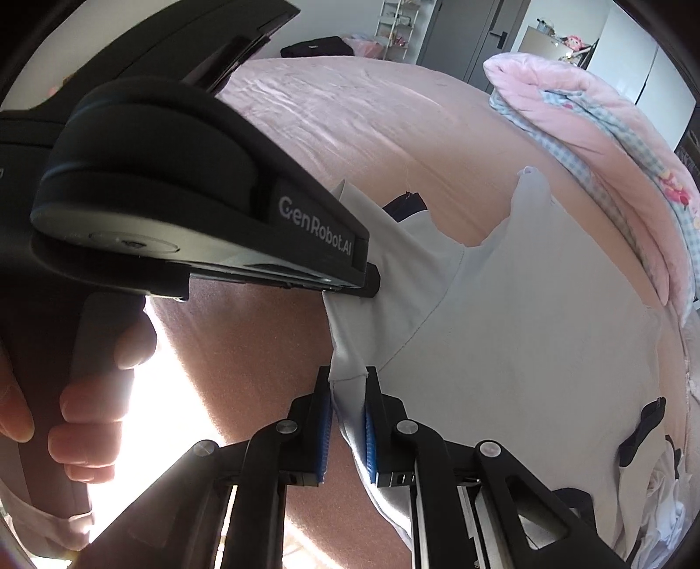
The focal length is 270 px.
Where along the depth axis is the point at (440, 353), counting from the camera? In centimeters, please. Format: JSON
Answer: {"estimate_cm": 13.7}
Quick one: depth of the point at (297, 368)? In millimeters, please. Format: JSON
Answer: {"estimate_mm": 128}
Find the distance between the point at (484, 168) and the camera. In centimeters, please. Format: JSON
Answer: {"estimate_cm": 30.9}
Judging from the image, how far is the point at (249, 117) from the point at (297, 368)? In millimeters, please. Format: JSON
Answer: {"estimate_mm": 320}
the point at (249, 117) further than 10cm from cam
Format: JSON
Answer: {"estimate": true}
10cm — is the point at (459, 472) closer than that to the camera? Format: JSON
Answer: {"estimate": true}
